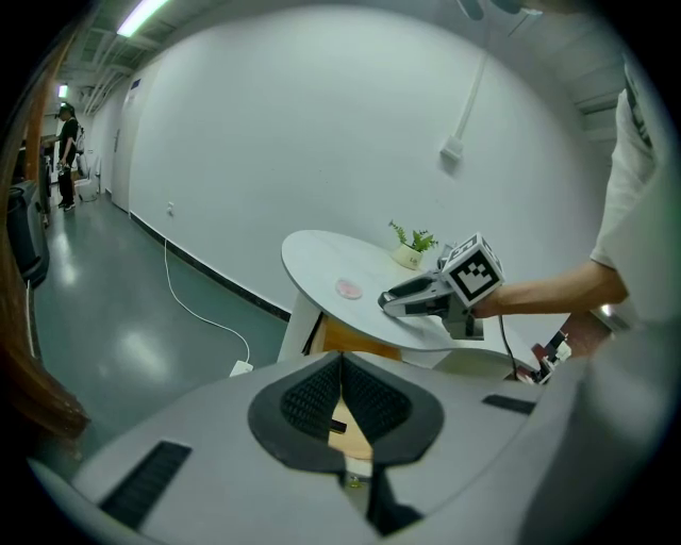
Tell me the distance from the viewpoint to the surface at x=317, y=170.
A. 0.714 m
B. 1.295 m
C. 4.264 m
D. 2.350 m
A. 0.714 m
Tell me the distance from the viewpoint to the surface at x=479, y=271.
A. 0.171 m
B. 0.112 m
A. 0.171 m
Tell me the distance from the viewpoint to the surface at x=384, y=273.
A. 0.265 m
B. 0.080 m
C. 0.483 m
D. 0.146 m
C. 0.483 m
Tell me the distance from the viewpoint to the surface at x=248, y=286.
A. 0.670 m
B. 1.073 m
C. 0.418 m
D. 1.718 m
B. 1.073 m
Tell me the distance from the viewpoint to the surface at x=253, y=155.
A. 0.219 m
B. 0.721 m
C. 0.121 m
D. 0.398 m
B. 0.721 m
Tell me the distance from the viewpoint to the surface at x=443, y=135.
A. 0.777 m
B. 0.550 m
B. 0.550 m
